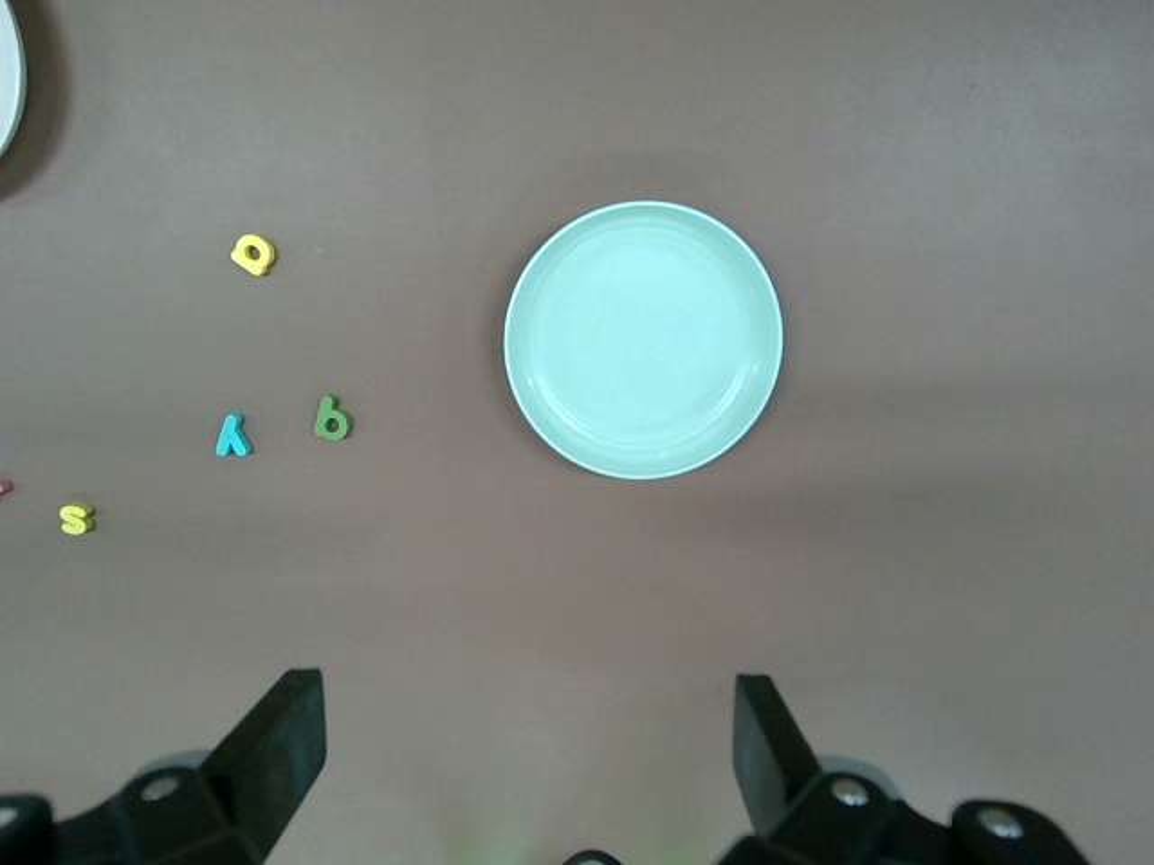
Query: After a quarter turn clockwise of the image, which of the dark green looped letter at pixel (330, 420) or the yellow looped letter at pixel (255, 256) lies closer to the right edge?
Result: The yellow looped letter
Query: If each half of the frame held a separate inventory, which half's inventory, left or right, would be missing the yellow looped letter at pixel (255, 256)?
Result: Right
